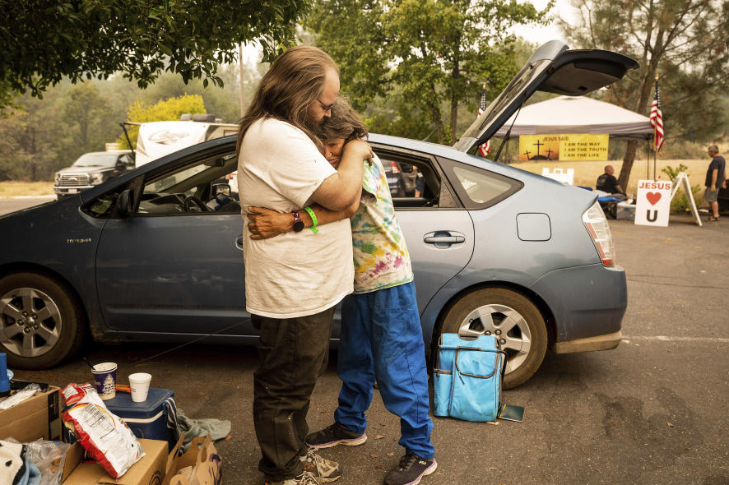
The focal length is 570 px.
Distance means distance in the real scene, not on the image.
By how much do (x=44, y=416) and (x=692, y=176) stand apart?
33.9 m

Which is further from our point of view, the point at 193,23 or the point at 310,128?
the point at 193,23

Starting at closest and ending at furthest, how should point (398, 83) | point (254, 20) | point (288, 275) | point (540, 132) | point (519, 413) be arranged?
point (288, 275) < point (519, 413) < point (254, 20) < point (540, 132) < point (398, 83)

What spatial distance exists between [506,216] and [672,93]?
58.2 ft

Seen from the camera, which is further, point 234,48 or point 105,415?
point 234,48

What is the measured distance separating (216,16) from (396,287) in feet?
8.13

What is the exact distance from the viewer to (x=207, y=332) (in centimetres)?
374

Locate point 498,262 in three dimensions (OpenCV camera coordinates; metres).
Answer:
(0.82, 0.12, 3.53)

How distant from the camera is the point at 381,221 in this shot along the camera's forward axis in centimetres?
257

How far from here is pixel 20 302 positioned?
12.6ft

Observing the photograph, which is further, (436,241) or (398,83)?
(398,83)

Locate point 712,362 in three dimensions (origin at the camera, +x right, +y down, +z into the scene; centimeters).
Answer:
(259, 90, 428)

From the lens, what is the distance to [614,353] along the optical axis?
14.8ft

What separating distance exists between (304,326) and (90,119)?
81.8 m

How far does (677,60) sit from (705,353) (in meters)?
16.3

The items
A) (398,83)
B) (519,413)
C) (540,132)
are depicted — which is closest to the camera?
(519,413)

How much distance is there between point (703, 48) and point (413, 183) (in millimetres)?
11927

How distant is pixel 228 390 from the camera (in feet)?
12.2

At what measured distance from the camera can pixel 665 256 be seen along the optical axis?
8961 millimetres

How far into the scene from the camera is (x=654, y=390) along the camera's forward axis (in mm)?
3787

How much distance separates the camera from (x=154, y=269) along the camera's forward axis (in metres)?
3.68

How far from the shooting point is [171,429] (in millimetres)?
2694

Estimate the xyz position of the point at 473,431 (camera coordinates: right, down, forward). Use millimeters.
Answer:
(608, 1053, 3217)
